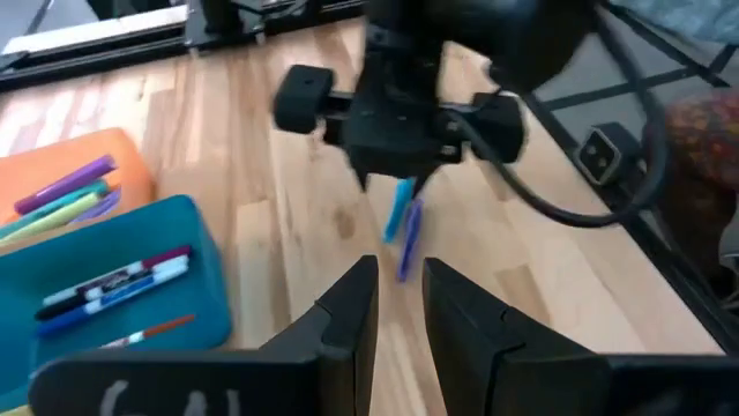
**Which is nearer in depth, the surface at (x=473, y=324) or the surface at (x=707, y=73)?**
surface at (x=473, y=324)

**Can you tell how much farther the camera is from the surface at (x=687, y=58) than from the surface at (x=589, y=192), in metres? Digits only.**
1.599

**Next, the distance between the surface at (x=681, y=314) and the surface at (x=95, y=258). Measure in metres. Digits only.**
0.510

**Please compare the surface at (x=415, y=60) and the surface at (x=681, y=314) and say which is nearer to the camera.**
surface at (x=415, y=60)

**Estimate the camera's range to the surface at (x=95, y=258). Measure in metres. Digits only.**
0.344

